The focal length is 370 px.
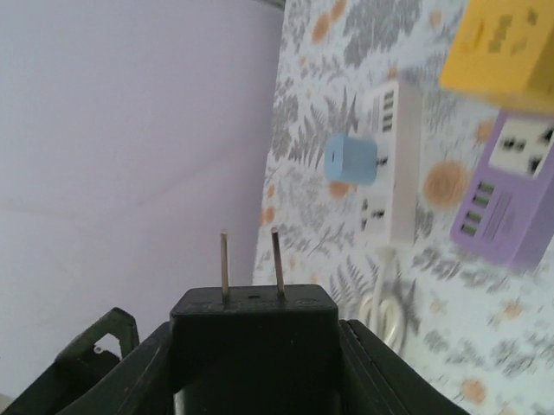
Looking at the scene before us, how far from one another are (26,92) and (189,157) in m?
0.25

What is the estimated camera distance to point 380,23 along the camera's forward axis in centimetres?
42.7

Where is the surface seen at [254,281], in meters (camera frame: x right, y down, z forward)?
(-0.038, 0.124, 0.620)

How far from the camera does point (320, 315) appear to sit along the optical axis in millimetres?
82

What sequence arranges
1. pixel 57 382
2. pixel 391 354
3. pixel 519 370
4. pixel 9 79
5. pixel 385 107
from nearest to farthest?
pixel 391 354 < pixel 57 382 < pixel 519 370 < pixel 385 107 < pixel 9 79

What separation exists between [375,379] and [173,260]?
584 mm

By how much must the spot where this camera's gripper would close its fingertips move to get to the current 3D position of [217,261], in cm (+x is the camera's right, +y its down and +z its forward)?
(-10.2, 6.1, 55.6)

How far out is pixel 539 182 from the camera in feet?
0.77

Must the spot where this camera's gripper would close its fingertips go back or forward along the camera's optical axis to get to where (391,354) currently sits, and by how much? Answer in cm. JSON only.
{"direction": "back", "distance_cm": 2.3}

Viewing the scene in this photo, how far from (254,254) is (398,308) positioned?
0.38 m

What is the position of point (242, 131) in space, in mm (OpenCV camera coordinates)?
(-63, -136, 670)

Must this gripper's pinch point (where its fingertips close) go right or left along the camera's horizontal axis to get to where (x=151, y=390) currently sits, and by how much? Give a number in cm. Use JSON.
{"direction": "left", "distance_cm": 2.0}

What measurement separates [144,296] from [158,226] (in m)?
0.12

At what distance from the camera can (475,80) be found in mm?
213

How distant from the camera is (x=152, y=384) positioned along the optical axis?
67mm

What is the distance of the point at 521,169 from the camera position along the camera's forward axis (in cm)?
24.5

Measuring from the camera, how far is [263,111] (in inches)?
27.09

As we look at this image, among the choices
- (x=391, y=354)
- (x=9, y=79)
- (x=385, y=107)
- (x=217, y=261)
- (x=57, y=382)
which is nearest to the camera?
(x=391, y=354)

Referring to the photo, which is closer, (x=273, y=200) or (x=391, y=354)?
(x=391, y=354)

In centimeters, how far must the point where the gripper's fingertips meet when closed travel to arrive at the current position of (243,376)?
1.3

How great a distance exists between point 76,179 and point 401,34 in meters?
0.48

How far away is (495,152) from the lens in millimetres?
261

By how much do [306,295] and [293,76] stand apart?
0.55 meters

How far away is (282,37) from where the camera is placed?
25.22 inches

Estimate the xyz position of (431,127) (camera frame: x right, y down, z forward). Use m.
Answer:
(0.141, -0.073, 0.348)

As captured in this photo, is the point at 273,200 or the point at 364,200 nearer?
the point at 364,200
